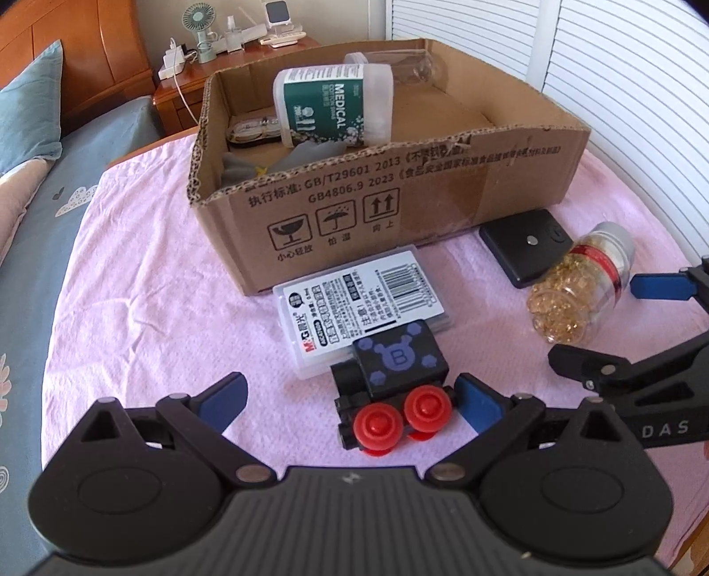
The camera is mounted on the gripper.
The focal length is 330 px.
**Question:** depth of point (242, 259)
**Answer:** 16.2 cm

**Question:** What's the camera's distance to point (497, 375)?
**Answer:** 15.6 cm

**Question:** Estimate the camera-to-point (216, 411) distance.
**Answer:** 10.7 cm

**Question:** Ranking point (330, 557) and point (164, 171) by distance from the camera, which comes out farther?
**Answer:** point (164, 171)

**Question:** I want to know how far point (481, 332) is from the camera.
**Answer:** 17.1 cm

